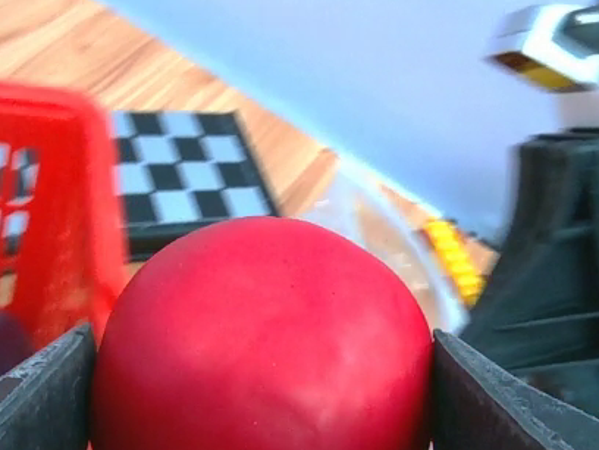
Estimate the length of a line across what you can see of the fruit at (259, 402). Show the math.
True span ≈ 6.6 cm
Edge pixels: (93, 395), (428, 410)
Span in pixels = √((428 - 93)² + (410 - 395)²) = 335 px
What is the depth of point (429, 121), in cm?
77.4
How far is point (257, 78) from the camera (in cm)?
83.6
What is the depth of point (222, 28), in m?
0.810
